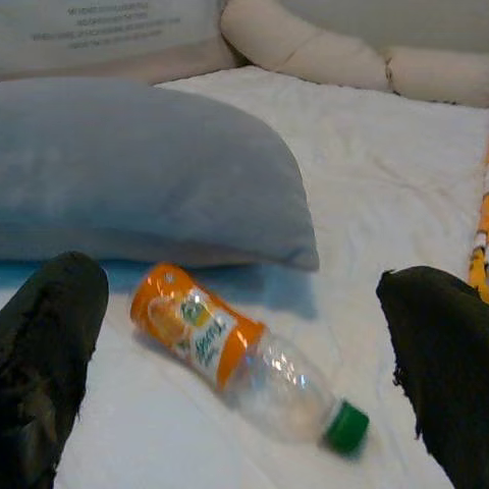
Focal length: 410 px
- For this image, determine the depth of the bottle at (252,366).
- I'd say 29.3 centimetres.
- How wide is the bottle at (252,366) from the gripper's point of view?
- 5.7 centimetres or so.
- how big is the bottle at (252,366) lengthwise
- It comes to about 18.3 centimetres.
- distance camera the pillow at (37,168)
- It's roughly 31.7 centimetres from the lens.
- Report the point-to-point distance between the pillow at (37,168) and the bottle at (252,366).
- About 22.0 centimetres apart.
